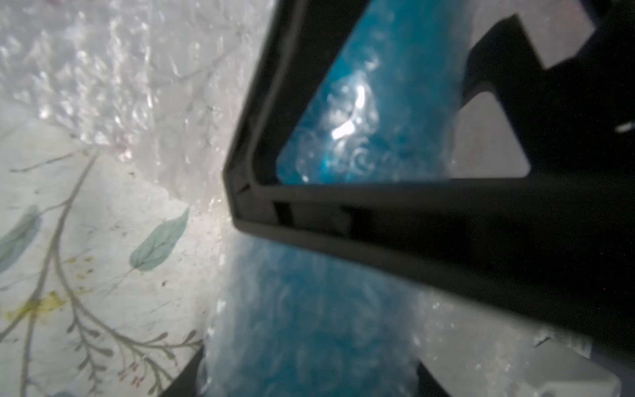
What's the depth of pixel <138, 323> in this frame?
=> Around 9.9 cm.
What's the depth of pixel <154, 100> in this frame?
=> Around 8.2 cm.
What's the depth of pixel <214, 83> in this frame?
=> Around 8.8 cm.
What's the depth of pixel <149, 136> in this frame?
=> Around 8.7 cm.
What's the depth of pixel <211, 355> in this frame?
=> Around 7.4 cm.
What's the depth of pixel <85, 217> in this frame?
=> Around 8.7 cm.
